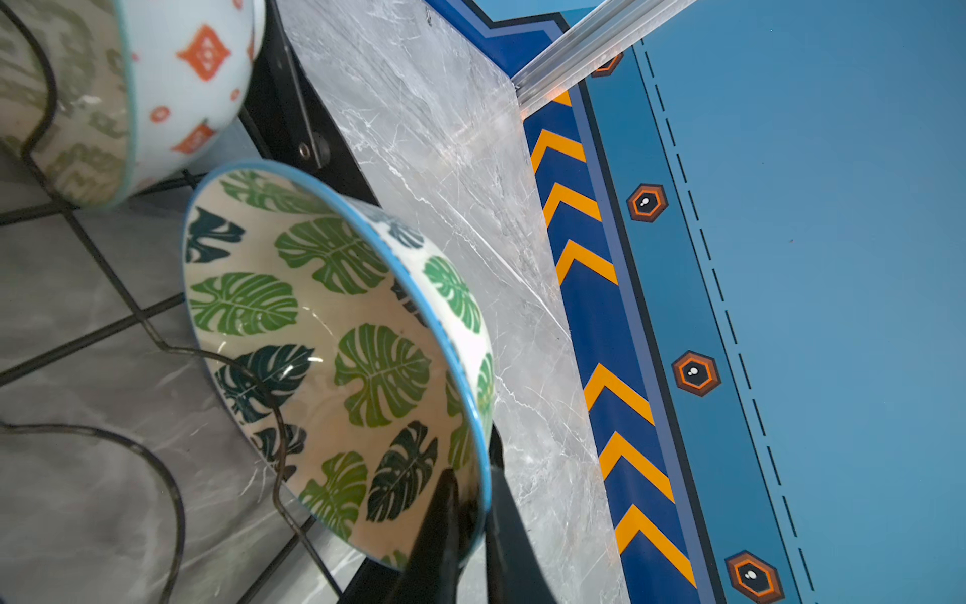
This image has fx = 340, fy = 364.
The fingertips will meet the leaf-patterned bowl @ <323, 292> after a gripper-frame move of 5.9 cm left, 3.0 cm up and 5.5 cm forward.
